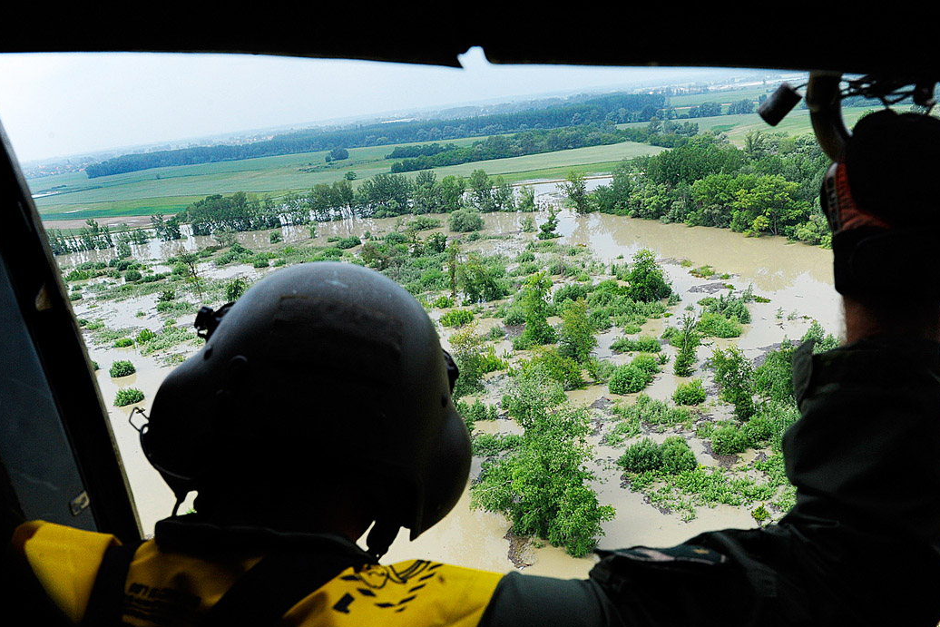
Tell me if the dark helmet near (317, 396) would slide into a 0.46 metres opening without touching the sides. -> Yes
